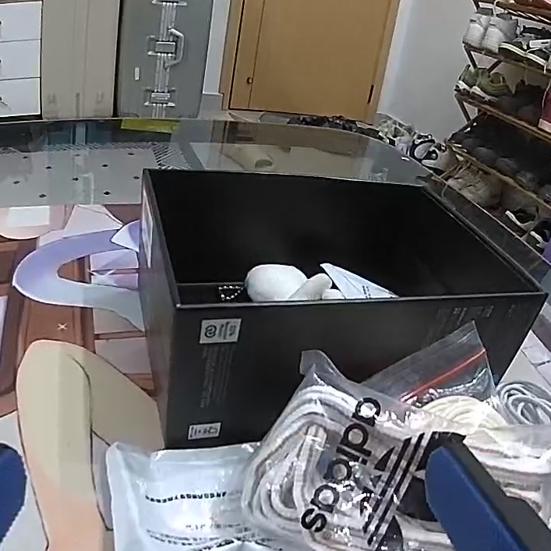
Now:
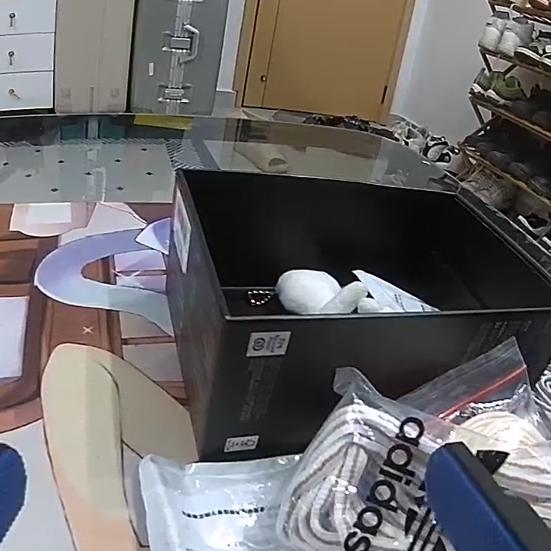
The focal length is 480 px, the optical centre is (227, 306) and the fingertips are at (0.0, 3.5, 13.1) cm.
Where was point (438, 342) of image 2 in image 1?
[396, 328]
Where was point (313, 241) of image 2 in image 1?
[280, 236]
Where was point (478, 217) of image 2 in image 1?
[444, 208]
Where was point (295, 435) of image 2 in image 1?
[259, 421]
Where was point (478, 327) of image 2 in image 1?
[435, 312]
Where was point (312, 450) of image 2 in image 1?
[273, 431]
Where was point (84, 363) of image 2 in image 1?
[58, 358]
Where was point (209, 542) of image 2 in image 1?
[171, 525]
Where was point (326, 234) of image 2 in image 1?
[293, 229]
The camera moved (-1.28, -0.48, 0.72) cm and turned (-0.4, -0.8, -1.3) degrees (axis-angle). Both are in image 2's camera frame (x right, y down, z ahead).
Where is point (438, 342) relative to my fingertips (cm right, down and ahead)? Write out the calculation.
In image 1: (396, 328)
Lens distortion: too large to triangulate
Depth ~ 16.5 cm
Right of the camera ~ 7.8 cm
Down from the camera ~ 1.3 cm
From the fingertips = (right, down, depth) - fingertips = (7.8, 1.3, 16.5) - (0.0, 3.5, 13.1) = (7.8, -2.2, 3.4) cm
Between the fingers? no
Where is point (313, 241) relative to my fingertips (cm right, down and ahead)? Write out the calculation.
In image 1: (280, 236)
Lens distortion: small
With the camera's turn undone = (280, 236) rotated by (0.4, 0.8, 1.3) degrees = (288, 234)
Shift in x = 288 - 313 = -25 px
Pixels from centre = 288 - 227 = 61 px
Depth = (focal length * move right - pixels from centre * move ahead) / shift = (480 * (-1.28) - 61 * 0.72) / (-25) = (-614.4 - 43.92) / (-25) = -658.32 / (-25) = 26.3 cm
Right of the camera = (x - centre x) * depth / focal length = (313 - 227) * 26.3 / 480 = 4.7 cm
Down from the camera = (y - centre y) * depth / focal length = (241 - 306) * 26.3 / 480 = -3.6 cm
From the fingertips = (right, down, depth) - fingertips = (4.7, -3.6, 26.3) - (0.0, 3.5, 13.1) = (4.7, -7.1, 13.2) cm
Between the fingers? no
